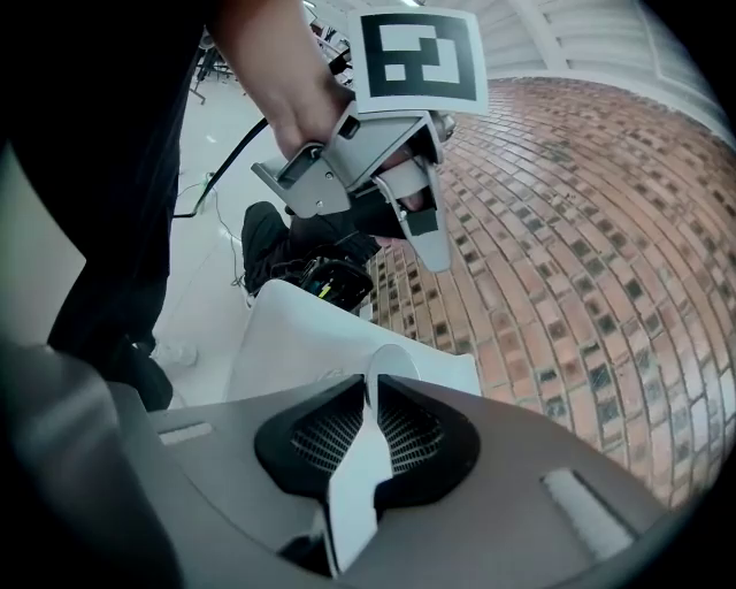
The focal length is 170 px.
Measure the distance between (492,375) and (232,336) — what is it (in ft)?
3.180

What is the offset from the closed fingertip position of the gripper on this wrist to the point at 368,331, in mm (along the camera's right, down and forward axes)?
(5, 1, 119)

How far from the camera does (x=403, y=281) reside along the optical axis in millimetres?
772

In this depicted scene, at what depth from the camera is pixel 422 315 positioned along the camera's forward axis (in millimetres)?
617

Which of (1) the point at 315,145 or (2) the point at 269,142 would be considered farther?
(2) the point at 269,142

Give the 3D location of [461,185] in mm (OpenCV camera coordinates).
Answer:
(460, -528, 729)

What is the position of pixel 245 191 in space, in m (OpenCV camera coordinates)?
(-0.893, -0.714, 0.981)

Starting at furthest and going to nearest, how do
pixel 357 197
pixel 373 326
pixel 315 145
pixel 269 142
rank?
pixel 269 142 > pixel 373 326 > pixel 357 197 > pixel 315 145

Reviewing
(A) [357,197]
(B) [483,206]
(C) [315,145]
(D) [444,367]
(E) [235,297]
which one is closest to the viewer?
(C) [315,145]

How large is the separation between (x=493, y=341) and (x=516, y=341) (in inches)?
2.40

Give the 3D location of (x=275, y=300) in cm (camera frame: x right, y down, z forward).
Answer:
(-9.2, 1.0, 15.6)

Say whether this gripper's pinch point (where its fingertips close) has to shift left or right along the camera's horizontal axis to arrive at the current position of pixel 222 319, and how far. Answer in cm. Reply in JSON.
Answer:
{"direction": "left", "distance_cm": 67.0}

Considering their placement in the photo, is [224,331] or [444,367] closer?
[444,367]

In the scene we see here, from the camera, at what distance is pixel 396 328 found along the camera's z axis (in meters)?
0.684

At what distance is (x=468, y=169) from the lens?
73.4 centimetres

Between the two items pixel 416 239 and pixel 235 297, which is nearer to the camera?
pixel 416 239

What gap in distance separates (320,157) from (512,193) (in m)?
0.765

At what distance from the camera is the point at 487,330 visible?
42.5cm

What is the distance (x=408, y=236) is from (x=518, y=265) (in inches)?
20.00

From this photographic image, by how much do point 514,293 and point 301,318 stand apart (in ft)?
1.737

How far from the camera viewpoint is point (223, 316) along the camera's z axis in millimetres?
654

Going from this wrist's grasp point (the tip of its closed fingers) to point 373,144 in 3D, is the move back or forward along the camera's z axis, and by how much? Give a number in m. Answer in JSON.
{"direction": "back", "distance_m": 0.037}

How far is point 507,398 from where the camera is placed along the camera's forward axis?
310 mm

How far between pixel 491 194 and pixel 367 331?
30.12 inches

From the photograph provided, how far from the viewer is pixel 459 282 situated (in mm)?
556

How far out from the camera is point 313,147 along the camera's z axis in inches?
3.66

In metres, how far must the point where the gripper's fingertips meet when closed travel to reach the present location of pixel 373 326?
0.129
